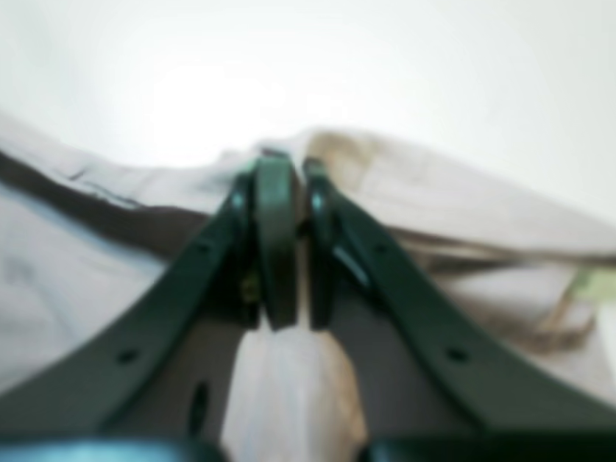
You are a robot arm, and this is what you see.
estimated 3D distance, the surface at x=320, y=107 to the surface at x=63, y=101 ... 134 millimeters
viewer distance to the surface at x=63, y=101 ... 204 millimeters
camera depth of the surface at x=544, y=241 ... 168 millimeters
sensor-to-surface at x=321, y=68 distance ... 210 millimeters
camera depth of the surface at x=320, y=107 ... 203 millimeters
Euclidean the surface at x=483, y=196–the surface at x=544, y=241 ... 30 millimeters
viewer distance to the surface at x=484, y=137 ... 197 millimeters
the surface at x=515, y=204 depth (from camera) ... 179 millimeters
